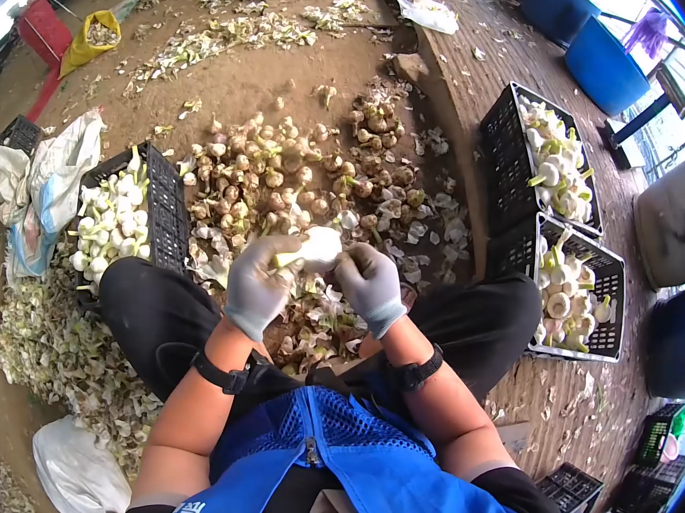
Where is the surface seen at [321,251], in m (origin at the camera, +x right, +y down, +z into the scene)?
(-0.027, -0.007, 0.371)

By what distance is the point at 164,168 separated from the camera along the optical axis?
2.314 ft

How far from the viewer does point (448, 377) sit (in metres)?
0.338

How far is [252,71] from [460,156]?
2.861 feet

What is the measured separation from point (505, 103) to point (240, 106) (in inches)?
35.70

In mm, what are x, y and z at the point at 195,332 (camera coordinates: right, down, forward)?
(-225, 119, 393)

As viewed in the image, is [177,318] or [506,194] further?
[506,194]

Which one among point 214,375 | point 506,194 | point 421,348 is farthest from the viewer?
point 506,194

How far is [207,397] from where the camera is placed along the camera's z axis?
0.294 metres

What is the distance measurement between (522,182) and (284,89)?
2.875 ft

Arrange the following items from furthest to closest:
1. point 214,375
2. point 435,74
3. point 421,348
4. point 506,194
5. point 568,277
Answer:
1. point 435,74
2. point 506,194
3. point 568,277
4. point 421,348
5. point 214,375

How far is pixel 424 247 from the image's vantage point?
83.6 centimetres

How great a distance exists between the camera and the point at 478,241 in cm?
78.1

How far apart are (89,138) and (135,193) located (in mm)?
555

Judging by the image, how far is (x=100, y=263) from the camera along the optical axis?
512mm

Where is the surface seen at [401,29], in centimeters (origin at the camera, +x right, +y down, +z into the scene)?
(34.3, -117.7, 112.9)

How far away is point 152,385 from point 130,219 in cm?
42.4

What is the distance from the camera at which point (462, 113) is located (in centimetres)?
86.5

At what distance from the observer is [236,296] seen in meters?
0.316

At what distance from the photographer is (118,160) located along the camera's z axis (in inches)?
24.00

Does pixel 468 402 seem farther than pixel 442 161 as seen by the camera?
No

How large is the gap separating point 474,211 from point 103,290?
93.8cm

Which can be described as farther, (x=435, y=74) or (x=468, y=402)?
(x=435, y=74)
